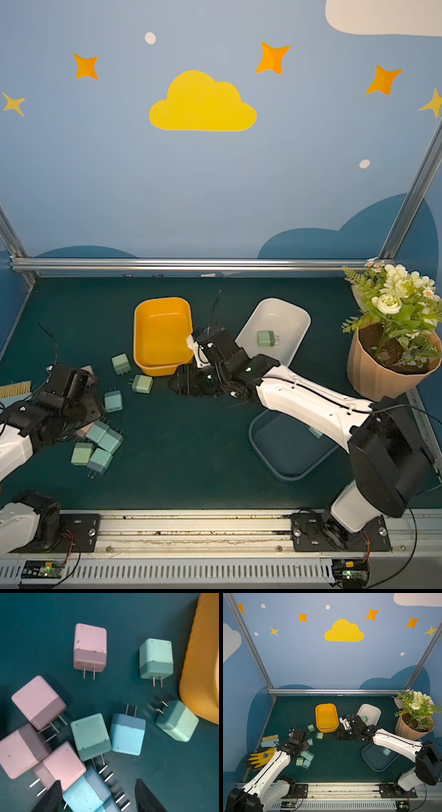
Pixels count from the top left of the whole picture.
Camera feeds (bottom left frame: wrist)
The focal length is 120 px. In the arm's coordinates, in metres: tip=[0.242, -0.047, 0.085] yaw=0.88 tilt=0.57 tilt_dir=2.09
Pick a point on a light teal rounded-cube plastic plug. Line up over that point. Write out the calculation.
Light teal rounded-cube plastic plug: at (86, 790)
Going straight down, the gripper lands at: (89, 757)
Offset right in the image ≈ -0.004 m
Offset up in the image ≈ -0.034 m
Image right, in the arm's axes = (cos(yaw), sin(yaw)) = (cos(0.88), sin(0.88)) = (0.637, 0.771)
Image up, in the arm's axes = (-sin(yaw), cos(yaw)) = (-0.771, 0.637)
Move = offset right × image right + offset up × image up = -0.004 × (0.637, 0.771) + (-0.034) × (-0.771, 0.637) = (0.024, -0.025) m
New position = tip + move = (0.242, -0.047) + (0.024, -0.025) = (0.266, -0.072) m
Distance to move = √(0.024² + (-0.025)²) = 0.035 m
Already lined up (within 0.02 m)? 0.035 ≥ 0.02, so no
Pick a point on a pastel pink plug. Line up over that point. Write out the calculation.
Pastel pink plug: at (62, 763)
Going straight down, the gripper lands at: (89, 757)
Offset right in the image ≈ -0.032 m
Offset up in the image ≈ -0.004 m
Image right, in the arm's axes = (cos(yaw), sin(yaw)) = (cos(0.88), sin(0.88)) = (0.637, 0.771)
Image up, in the arm's axes = (-sin(yaw), cos(yaw)) = (-0.771, 0.637)
Move = offset right × image right + offset up × image up = -0.032 × (0.637, 0.771) + (-0.004) × (-0.771, 0.637) = (-0.017, -0.027) m
New position = tip + move = (0.242, -0.047) + (-0.017, -0.027) = (0.225, -0.074) m
Distance to move = √((-0.017)² + (-0.027)²) = 0.032 m
Already lined up (within 0.02 m)? 0.032 ≥ 0.02, so no
